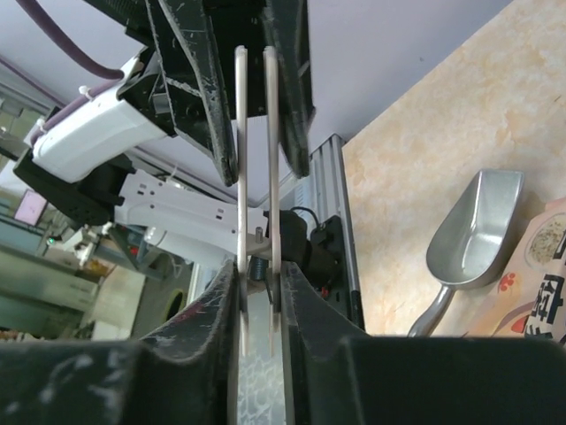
point (134, 271) z-depth: 3.940 meters
camera-to-point (540, 296) distance: 0.210 meters
point (103, 315) camera range: 4.199 meters
point (517, 355) camera distance: 0.033 meters
range to point (156, 270): 3.801 meters
